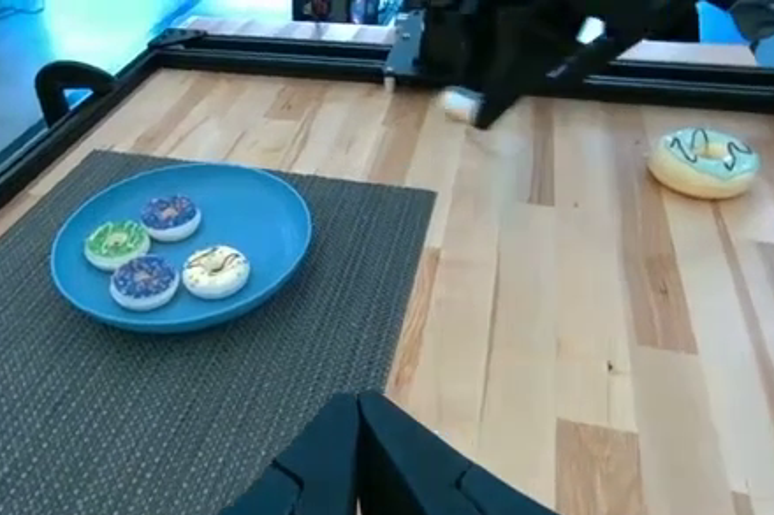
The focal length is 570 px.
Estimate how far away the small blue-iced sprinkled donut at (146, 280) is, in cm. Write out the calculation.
True span ≈ 4.6 cm
Edges: (121, 306), (165, 262)
Span in pixels = √((165 − 121)² + (306 − 262)²) = 62 px
Distance from the camera = focal length × true span / span in pixels = 570 × 4.6 / 62 = 42.3 cm
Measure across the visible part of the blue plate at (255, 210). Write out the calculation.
True span ≈ 19.2 cm
Edges: (53, 247), (306, 247)
Span in pixels = 306 − 53 = 253 px
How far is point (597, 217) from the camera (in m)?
0.480
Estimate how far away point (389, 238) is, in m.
0.470
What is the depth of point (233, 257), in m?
0.423
